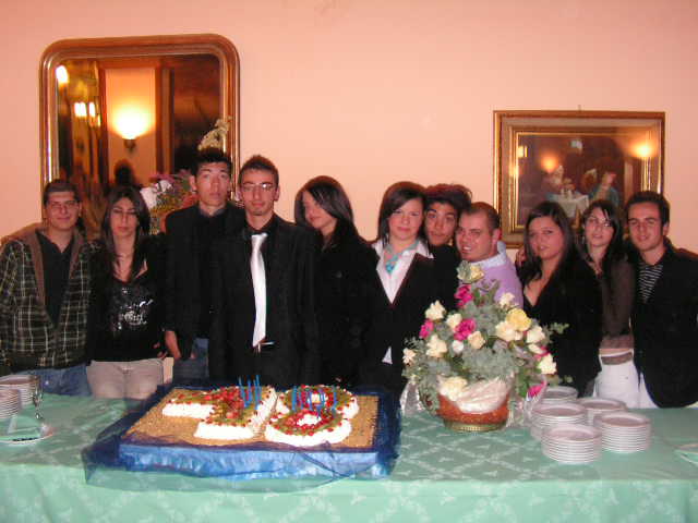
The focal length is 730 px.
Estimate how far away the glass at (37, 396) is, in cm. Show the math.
Opposite edges: (36, 376), (38, 421)
Physical size ≈ 16.8 cm
Apparent size = √((38 - 36)² + (421 - 376)²) = 45 px
Depth = focal length × physical size / apparent size = 730 × 16.8 / 45 = 272.5 cm
